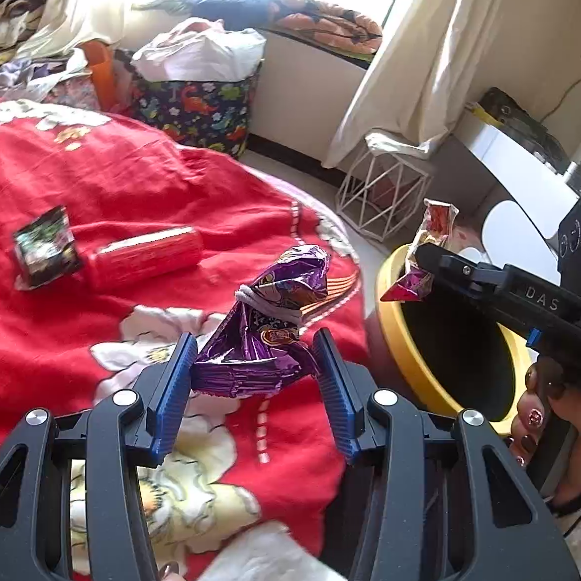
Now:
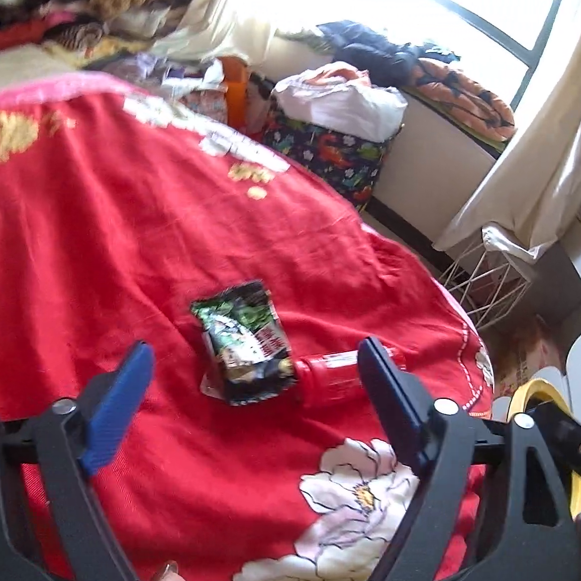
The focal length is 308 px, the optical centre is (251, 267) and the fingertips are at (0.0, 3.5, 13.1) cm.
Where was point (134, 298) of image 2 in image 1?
out of view
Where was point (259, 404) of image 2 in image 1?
[51, 284]
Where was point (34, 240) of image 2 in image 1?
out of view
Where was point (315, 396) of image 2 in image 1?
[101, 275]
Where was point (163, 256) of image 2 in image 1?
out of view
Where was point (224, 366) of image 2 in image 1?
[27, 264]
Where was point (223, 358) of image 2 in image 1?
[26, 260]
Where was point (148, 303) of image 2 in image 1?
out of view
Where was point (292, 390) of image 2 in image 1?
[78, 272]
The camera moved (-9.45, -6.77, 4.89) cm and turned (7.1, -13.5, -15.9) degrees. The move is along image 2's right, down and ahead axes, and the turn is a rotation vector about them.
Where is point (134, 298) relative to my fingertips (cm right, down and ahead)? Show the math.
In image 1: out of view, so can't triangulate
Depth ≈ 16.4 cm
Right of the camera ≈ -6.6 cm
Down from the camera ≈ 1.8 cm
Offset = (right, down, depth) - fingertips = (-6.6, 1.8, 16.4) - (0.0, 3.5, 13.1) = (-6.6, -1.7, 3.3) cm
Between the fingers? no
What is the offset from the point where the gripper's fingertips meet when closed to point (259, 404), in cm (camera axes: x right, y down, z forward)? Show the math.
In image 1: (51, 284)
Lens distortion: too large to triangulate
Depth ≈ 16.2 cm
Right of the camera ≈ 0.5 cm
Down from the camera ≈ 7.7 cm
Offset = (right, down, depth) - fingertips = (0.5, 7.7, 16.2) - (0.0, 3.5, 13.1) = (0.5, 4.2, 3.1) cm
Between the fingers? no
